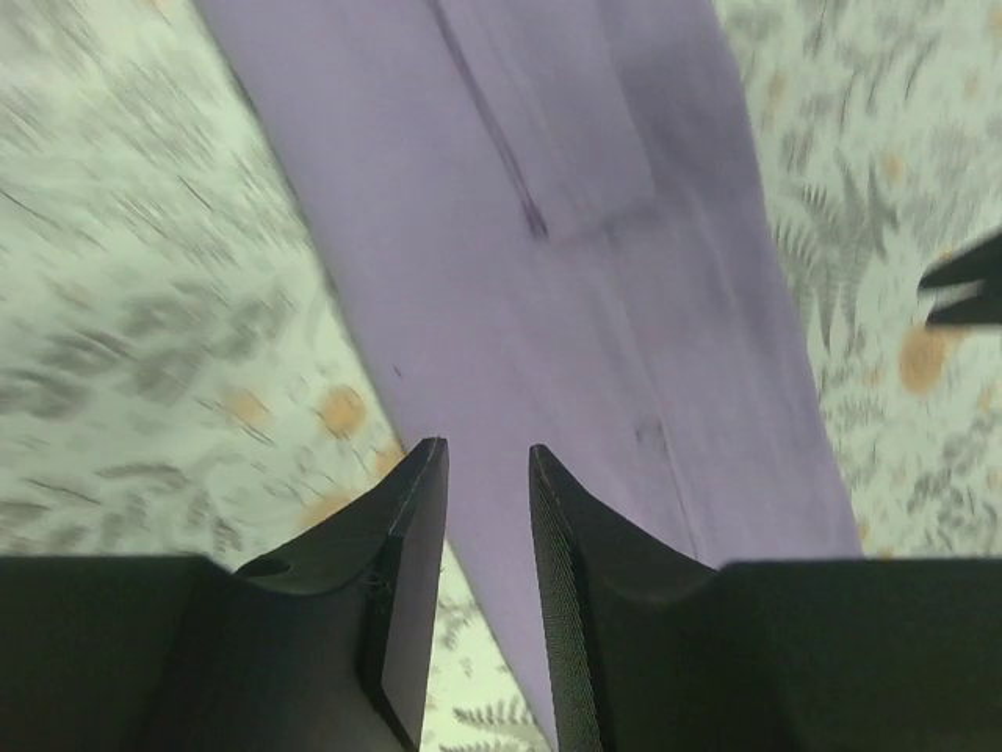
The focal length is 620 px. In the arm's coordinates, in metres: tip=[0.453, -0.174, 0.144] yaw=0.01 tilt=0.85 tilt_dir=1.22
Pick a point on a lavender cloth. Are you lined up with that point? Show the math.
Lavender cloth: pixel (523, 176)
Spot straight below the gripper: (381, 397)
Offset right in the picture ~ 0.062 m
Offset up in the picture ~ 0.095 m
Picture right, in the arm's axes = (cos(yaw), sin(yaw)) = (cos(0.01), sin(0.01)) = (1.000, 0.010)
Picture up, in the arm's axes = (-sin(yaw), cos(yaw)) = (-0.010, 1.000)
Move = offset right * picture right + offset up * picture up = 0.062 * (1.000, 0.010) + 0.095 * (-0.010, 1.000) = (0.061, 0.096) m
New position = tip + move = (0.453, -0.174) + (0.061, 0.096) = (0.514, -0.078) m
Length of the move = sqrt(0.061**2 + 0.096**2) = 0.114 m
Lined up (within 0.02 m)? 0.114 >= 0.02, so no
